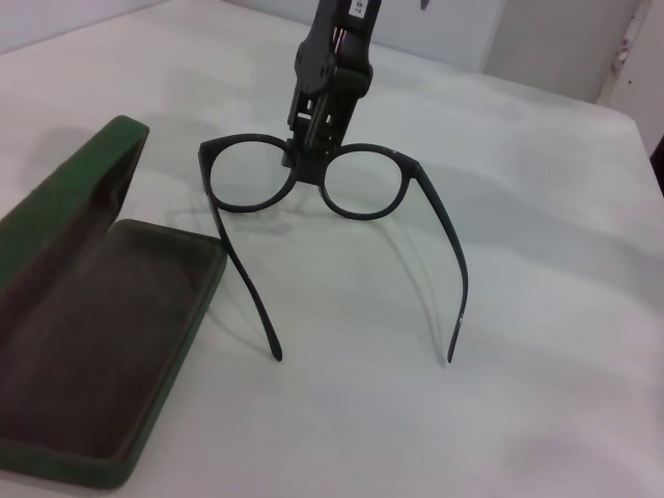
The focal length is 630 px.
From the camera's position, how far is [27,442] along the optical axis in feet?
0.785

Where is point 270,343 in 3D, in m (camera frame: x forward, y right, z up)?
(0.315, -0.028, -0.046)

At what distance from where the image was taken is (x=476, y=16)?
0.775 metres

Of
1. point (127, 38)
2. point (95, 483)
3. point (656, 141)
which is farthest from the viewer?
point (656, 141)

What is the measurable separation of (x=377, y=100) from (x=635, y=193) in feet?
0.847

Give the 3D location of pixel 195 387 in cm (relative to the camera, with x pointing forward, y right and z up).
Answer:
(28.6, -5.9, -6.1)

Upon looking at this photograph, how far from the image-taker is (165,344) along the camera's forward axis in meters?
0.294

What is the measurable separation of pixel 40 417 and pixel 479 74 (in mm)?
686

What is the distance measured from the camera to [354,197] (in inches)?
18.28

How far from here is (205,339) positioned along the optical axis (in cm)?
31.2

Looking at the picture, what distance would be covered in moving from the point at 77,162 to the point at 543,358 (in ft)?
0.847

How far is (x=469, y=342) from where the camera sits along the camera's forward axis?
0.349 m

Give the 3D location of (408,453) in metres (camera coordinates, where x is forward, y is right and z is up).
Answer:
(0.277, 0.036, -0.088)

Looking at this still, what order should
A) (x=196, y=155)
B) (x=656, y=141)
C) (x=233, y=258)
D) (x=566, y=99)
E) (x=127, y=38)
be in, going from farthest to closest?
(x=656, y=141) > (x=566, y=99) > (x=127, y=38) > (x=196, y=155) > (x=233, y=258)

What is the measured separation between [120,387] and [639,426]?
25.0cm

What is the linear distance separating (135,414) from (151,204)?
177 mm

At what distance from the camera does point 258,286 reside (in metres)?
0.355

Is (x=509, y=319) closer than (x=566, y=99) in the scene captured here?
Yes

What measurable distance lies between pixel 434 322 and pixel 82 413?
0.626ft

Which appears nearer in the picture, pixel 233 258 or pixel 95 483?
pixel 95 483

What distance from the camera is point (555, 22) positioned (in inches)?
65.81

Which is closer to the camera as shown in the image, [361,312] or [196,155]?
[361,312]

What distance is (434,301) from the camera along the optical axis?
37.5 cm
